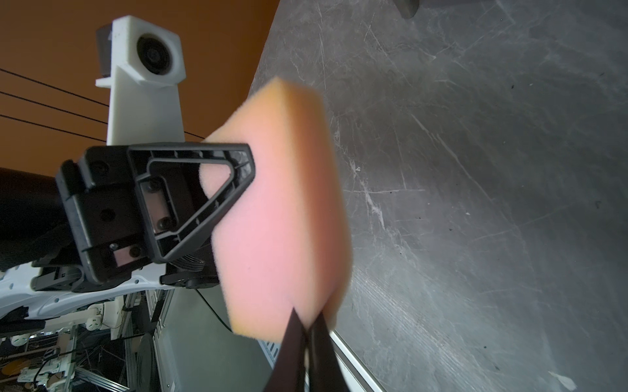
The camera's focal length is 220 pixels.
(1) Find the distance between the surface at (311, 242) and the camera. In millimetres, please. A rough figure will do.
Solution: 85
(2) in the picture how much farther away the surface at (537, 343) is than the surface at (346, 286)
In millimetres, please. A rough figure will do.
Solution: 84
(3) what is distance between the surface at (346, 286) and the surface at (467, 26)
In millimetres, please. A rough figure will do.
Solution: 305
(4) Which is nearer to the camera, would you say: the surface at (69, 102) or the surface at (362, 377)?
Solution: surface at (362, 377)
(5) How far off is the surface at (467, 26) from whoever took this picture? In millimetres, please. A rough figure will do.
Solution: 244
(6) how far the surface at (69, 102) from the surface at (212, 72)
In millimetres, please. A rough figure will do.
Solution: 286
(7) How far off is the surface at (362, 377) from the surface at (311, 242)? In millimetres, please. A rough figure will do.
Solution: 270
